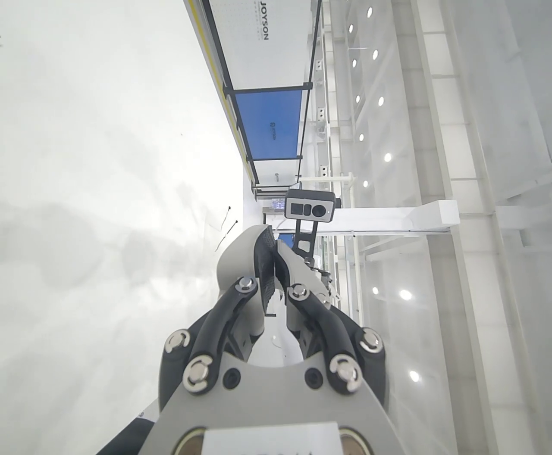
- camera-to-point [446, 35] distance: 3.1 m
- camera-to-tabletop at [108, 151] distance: 0.2 m
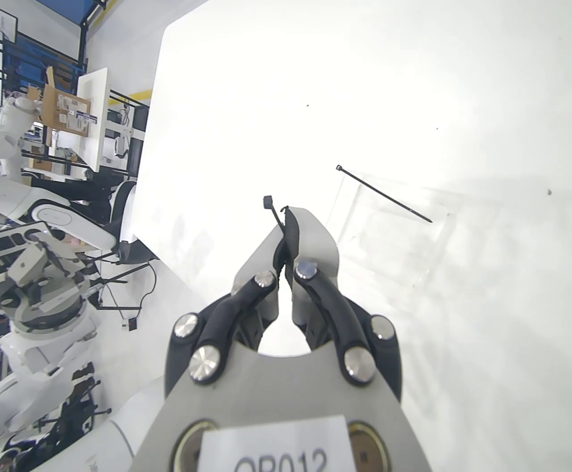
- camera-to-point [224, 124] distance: 0.4 m
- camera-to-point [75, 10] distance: 3.0 m
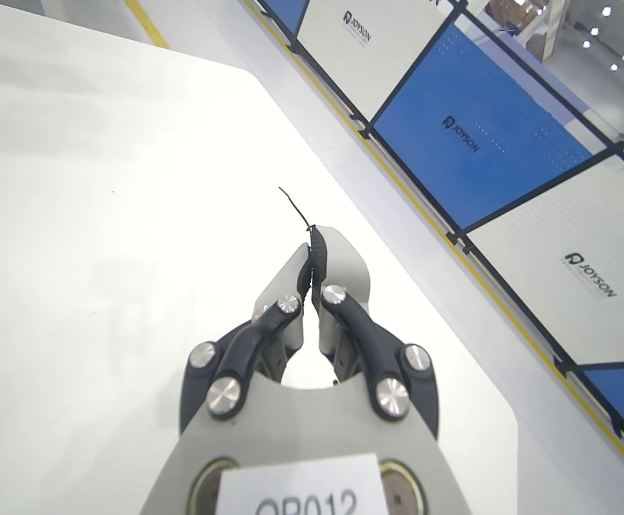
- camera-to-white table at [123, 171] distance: 0.3 m
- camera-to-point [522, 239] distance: 1.8 m
